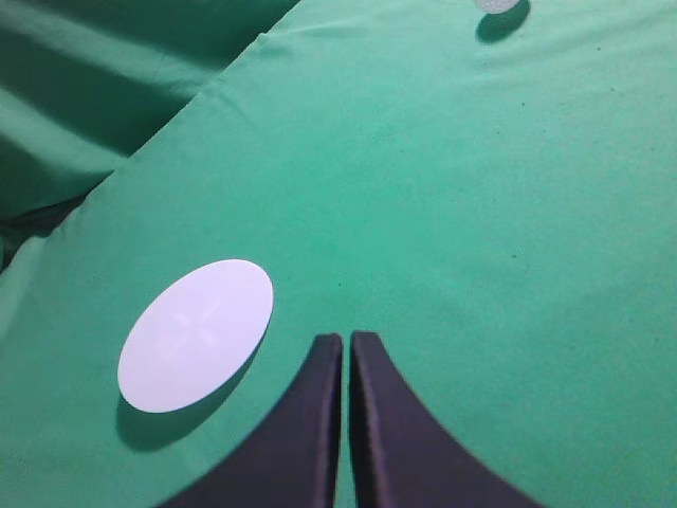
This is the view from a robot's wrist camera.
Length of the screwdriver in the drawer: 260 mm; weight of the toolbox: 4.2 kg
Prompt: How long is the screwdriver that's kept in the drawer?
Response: The screwdriver in the drawer is 260 mm long.

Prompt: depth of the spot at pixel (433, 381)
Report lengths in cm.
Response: 23.6

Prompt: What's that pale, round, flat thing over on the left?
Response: It looks like a plain, pale pinkish-white plate or disc.

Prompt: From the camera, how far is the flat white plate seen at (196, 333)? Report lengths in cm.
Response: 34.7

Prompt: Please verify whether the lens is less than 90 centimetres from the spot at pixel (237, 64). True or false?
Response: true

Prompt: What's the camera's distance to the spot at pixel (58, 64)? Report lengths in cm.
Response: 63.3

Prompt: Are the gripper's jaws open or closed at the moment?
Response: Closed, or very nearly

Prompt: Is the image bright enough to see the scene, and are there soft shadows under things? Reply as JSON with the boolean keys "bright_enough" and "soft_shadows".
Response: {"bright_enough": true, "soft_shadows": true}

